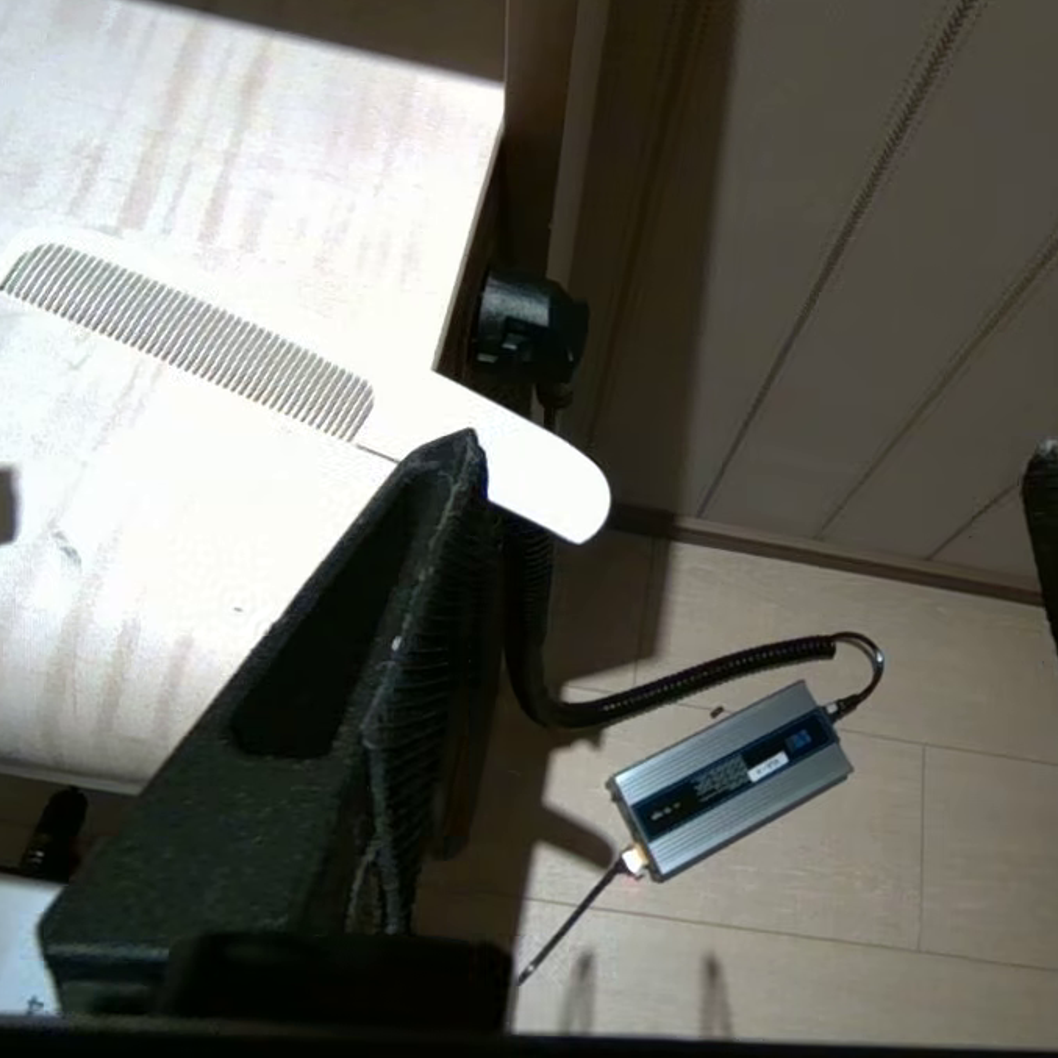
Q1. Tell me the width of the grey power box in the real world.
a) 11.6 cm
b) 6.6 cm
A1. a

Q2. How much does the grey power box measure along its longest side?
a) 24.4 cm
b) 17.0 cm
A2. a

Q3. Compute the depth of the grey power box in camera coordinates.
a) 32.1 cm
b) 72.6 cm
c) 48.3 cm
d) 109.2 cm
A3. d

